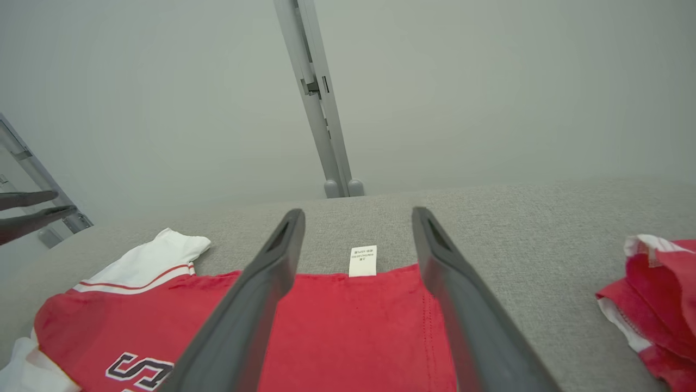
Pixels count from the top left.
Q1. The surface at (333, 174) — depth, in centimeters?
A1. 74.2cm

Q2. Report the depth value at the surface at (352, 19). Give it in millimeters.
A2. 529mm

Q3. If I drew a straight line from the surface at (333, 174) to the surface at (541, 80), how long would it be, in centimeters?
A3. 51.3cm

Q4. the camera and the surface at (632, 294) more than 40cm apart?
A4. No

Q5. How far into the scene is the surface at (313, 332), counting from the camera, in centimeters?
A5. 22.3cm

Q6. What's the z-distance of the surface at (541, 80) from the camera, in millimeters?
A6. 531mm

